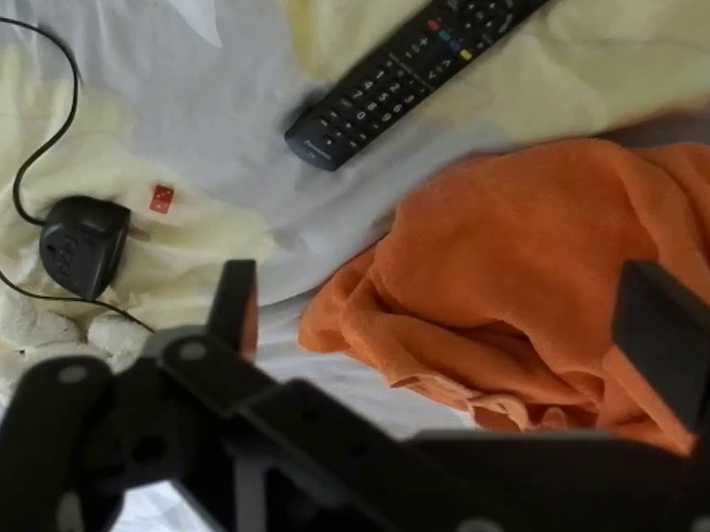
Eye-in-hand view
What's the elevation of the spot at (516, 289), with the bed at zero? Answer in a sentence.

Its height is 8.0 centimetres.

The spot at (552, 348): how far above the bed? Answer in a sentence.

Its height is 9.9 centimetres.

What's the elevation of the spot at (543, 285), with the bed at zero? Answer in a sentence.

It's 8.0 centimetres up.

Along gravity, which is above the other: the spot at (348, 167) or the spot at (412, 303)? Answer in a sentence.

The spot at (412, 303) is higher.

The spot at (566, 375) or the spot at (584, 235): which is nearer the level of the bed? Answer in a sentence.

It's the spot at (584, 235).

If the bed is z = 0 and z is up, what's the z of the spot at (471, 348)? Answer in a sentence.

Its height is 9.2 centimetres.

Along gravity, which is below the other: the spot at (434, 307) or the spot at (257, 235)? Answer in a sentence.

It's the spot at (257, 235).

